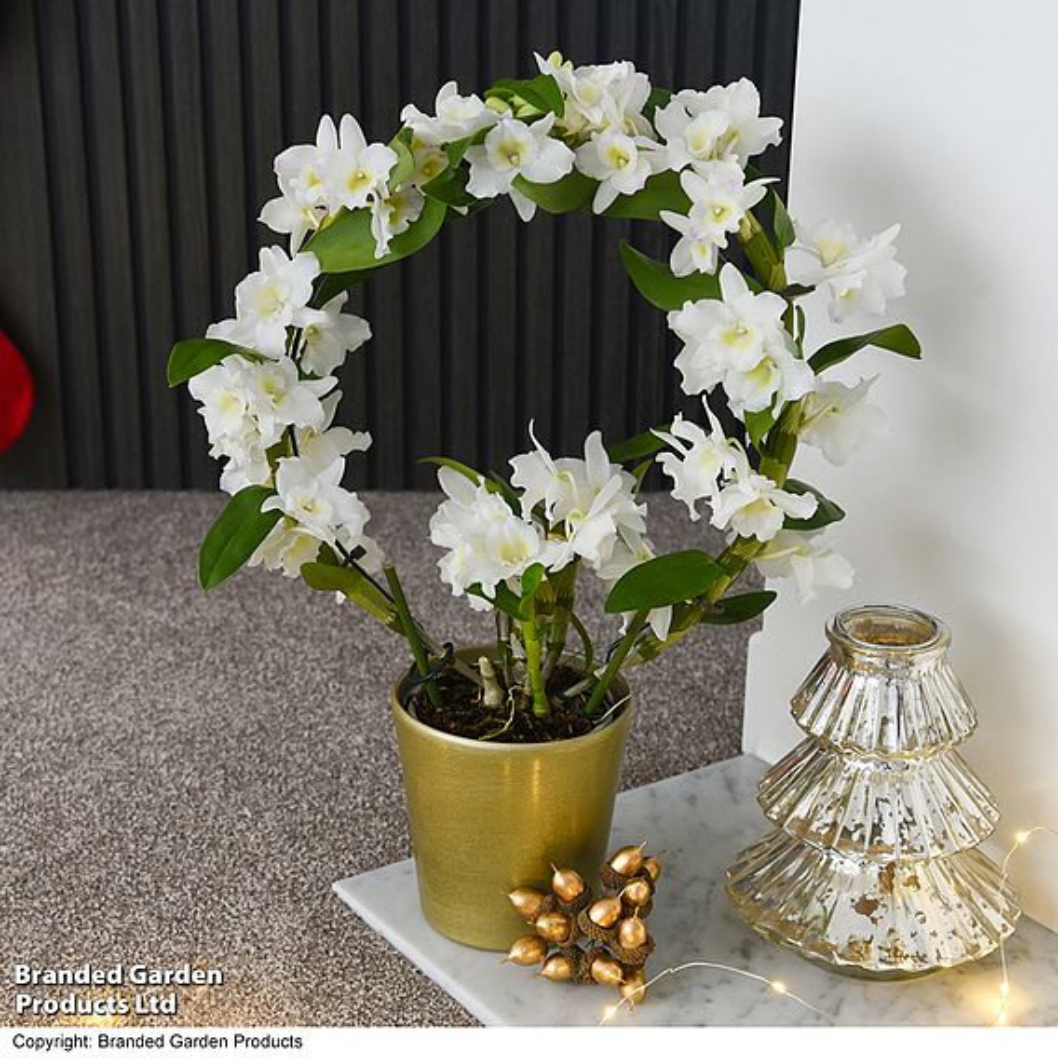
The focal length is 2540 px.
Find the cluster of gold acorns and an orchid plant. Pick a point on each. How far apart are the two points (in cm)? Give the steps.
Cluster of gold acorns: at (591, 924), depth ≈ 135.3 cm
Orchid plant: at (539, 488), depth ≈ 131.0 cm
Gap across the image ≈ 23.3 cm
Depth gap = 135.3 − 131.0 = 4.3 cm
Distance = √(gap across the image² + depth gap²) = √(23.3² + 4.3²) = 23.7 cm
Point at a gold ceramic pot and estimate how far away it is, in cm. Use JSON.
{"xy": [503, 814], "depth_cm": 136.4}
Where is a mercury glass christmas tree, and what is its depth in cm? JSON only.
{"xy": [876, 811], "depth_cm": 137.5}
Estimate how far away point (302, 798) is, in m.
1.618
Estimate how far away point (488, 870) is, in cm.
138.2
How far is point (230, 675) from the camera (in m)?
1.842
